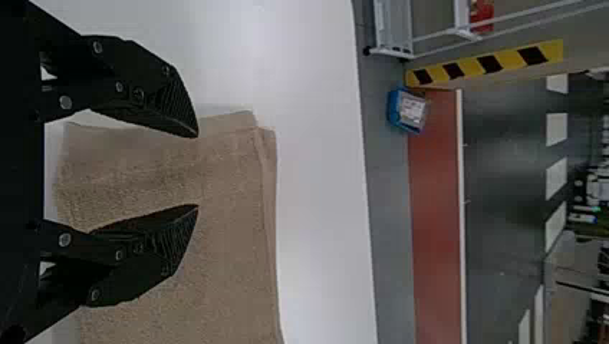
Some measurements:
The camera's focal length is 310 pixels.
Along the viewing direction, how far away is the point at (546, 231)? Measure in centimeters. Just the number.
545.3
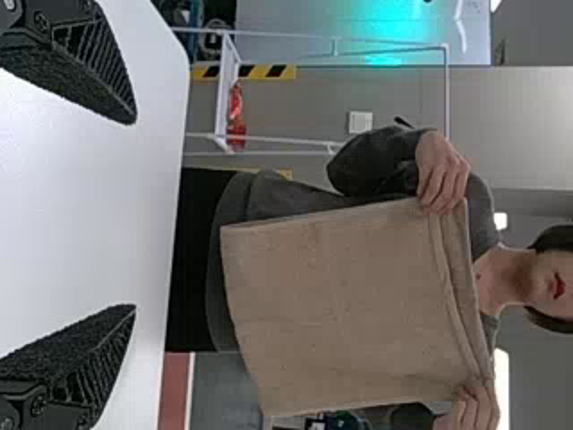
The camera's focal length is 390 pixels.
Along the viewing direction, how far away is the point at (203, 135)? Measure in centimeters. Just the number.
183.4
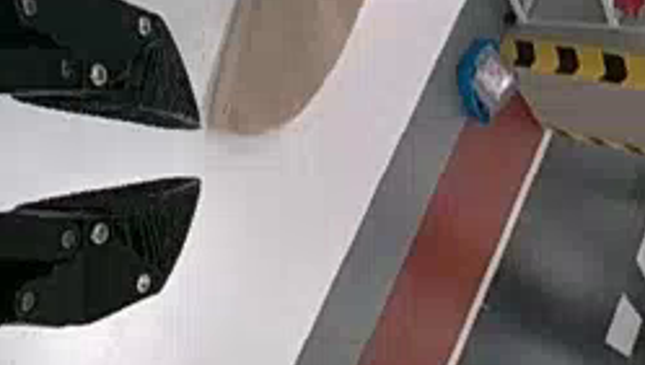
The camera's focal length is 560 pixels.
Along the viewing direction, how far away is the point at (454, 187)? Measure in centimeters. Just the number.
239.8
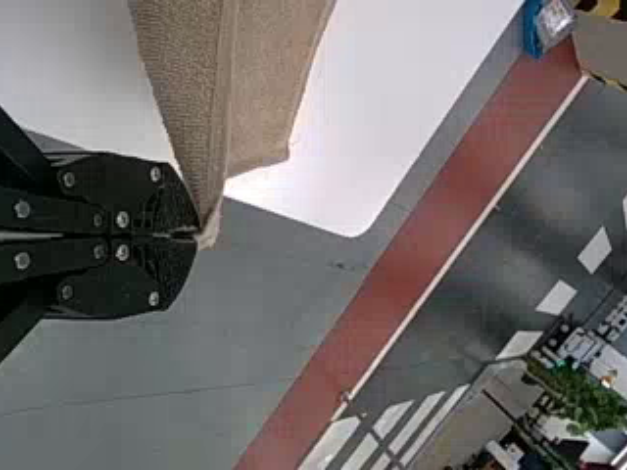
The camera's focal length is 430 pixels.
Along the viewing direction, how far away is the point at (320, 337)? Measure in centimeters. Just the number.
252.1
